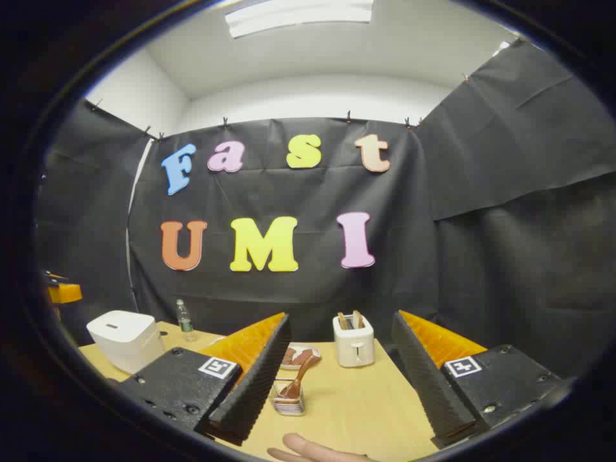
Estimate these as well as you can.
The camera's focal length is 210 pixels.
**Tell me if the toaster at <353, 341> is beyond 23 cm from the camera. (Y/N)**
Y

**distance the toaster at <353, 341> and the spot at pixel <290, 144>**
116.9 cm

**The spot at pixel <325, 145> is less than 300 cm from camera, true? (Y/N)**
Y

